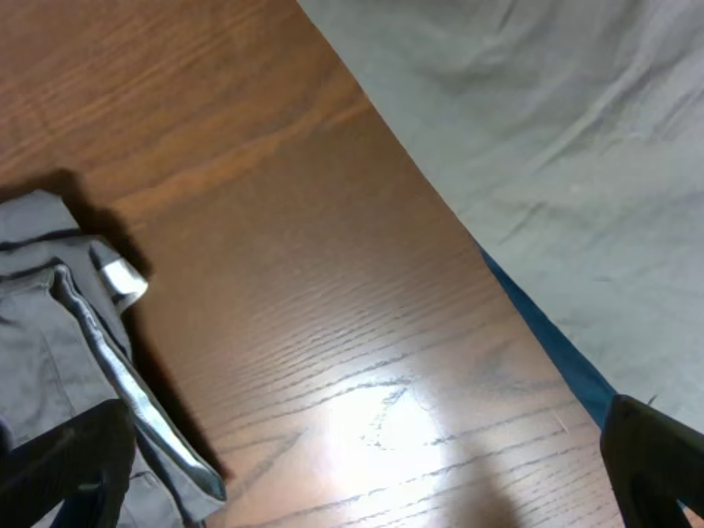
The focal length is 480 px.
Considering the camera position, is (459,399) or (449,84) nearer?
(449,84)

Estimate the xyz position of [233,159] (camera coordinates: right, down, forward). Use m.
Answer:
(-0.079, -0.070, 0.320)

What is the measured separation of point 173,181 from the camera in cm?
32.6

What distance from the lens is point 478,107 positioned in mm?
293

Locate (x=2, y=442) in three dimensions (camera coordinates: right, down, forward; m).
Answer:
(-0.268, 0.136, 0.368)

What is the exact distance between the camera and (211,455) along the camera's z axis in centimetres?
35.8

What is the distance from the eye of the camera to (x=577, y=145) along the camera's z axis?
11.47 inches

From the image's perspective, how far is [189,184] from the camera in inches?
12.81

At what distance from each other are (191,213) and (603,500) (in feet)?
1.16

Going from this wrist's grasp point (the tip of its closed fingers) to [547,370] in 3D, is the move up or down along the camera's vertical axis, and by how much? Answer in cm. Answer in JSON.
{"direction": "down", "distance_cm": 3.8}

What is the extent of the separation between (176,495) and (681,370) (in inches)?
14.63

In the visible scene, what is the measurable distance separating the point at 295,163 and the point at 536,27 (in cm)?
16.7

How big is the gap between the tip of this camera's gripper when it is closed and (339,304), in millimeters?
235

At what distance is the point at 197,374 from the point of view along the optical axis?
13.72 inches

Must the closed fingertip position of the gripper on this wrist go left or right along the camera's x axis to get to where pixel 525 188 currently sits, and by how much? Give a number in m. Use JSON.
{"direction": "right", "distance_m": 0.109}

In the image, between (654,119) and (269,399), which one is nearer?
(654,119)

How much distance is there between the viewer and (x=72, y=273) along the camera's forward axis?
0.32 metres

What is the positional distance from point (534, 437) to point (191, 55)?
0.35 m

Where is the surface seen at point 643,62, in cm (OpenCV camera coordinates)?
(17.5, -12.1, 27.9)

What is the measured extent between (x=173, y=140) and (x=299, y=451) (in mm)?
237

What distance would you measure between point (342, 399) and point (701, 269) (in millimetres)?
253

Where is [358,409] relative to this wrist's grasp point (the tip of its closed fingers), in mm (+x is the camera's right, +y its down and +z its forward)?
(3, 70, 246)

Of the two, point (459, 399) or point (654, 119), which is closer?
point (654, 119)

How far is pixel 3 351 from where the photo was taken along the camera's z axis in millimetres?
354

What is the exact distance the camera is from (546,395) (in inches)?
12.81
